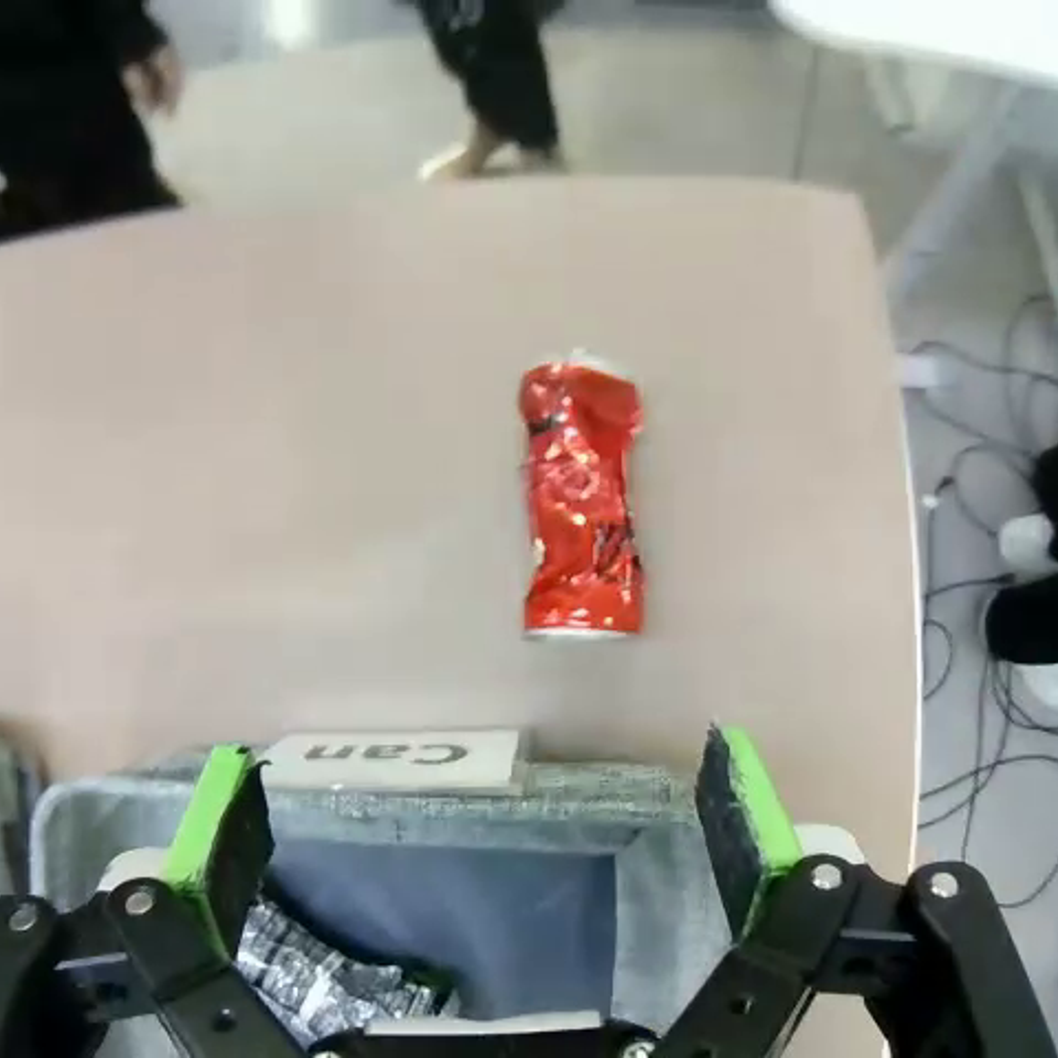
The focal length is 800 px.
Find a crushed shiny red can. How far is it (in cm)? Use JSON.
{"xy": [580, 532], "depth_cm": 33.1}
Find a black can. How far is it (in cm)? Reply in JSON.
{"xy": [331, 973], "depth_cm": 30.6}
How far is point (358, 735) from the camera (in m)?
0.365
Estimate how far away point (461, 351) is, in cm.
39.7
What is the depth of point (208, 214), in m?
0.436
